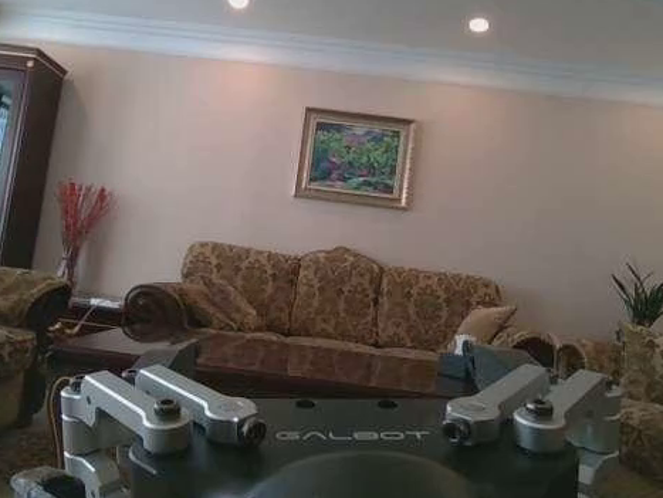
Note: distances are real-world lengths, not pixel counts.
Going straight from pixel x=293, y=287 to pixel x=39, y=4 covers 2.7 m.
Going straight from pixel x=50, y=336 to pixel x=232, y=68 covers 2.3 m.
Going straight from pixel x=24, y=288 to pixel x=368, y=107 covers 2.5 m.
